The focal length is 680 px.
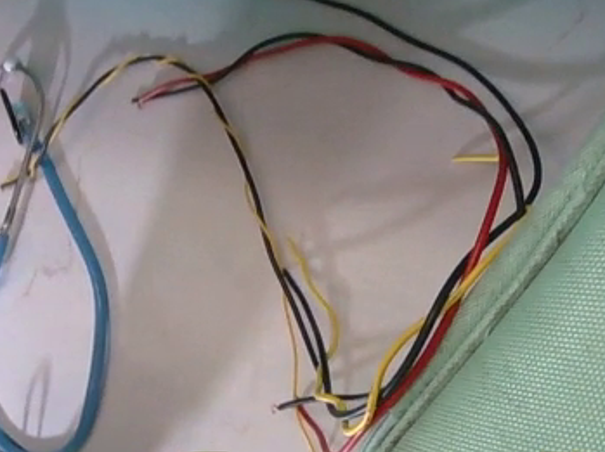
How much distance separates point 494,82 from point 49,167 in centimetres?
37.2

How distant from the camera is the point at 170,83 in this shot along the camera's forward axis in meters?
0.458

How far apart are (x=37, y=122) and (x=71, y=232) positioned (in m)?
0.099

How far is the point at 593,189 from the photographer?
0.189 metres

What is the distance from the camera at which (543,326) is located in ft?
0.637

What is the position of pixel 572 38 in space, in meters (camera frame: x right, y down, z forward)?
(0.115, -0.080, 0.281)

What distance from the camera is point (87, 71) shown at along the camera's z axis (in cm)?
52.6

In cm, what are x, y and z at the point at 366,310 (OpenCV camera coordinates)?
(3.3, 4.3, 34.3)

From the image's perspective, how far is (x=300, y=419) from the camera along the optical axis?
0.366 meters

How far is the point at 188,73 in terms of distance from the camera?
44.7cm

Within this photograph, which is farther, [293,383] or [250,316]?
[250,316]

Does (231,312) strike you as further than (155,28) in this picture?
No

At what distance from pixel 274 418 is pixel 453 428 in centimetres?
18.5

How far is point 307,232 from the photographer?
37.3cm

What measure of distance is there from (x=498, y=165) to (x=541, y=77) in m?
0.042

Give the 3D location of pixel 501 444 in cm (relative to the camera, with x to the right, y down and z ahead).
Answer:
(6.0, 6.6, 19.9)

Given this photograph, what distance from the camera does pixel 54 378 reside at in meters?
0.529

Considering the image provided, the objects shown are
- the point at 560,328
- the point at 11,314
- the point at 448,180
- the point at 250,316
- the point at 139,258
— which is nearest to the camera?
the point at 560,328

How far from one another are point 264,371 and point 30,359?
0.838 ft

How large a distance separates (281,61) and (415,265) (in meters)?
0.148

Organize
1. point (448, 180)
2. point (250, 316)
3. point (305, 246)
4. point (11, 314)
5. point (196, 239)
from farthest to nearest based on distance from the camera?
point (11, 314), point (196, 239), point (250, 316), point (305, 246), point (448, 180)

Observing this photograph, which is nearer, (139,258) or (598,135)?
(598,135)

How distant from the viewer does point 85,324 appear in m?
0.506
